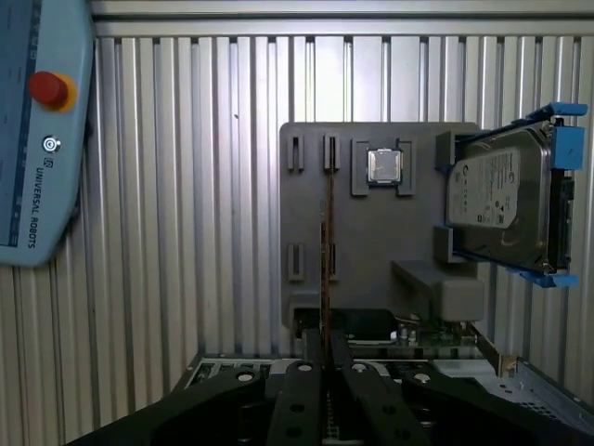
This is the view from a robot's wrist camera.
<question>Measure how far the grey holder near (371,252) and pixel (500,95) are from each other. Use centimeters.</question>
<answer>21.3</answer>
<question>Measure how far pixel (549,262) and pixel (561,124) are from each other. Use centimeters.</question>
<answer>8.8</answer>
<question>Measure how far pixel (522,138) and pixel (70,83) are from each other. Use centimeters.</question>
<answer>39.3</answer>
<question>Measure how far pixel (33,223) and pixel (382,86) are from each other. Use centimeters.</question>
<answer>37.5</answer>
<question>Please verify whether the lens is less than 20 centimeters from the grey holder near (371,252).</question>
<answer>No.</answer>
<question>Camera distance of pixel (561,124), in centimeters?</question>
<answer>22.8</answer>
